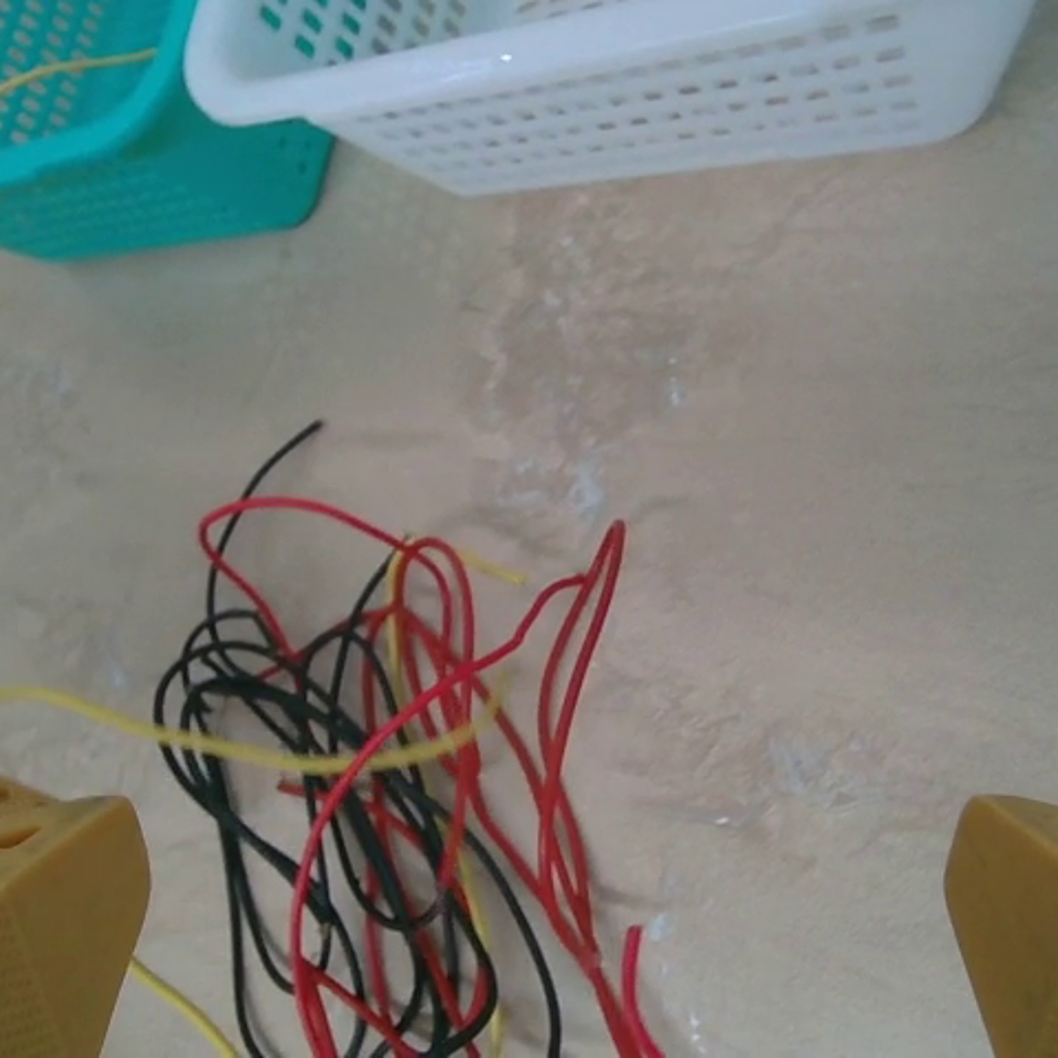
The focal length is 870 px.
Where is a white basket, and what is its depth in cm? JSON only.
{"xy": [759, 87], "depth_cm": 22.8}
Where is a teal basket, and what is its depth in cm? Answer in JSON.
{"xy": [89, 164], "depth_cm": 30.5}
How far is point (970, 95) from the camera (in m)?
0.23
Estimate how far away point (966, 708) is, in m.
0.22
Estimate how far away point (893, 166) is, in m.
0.27
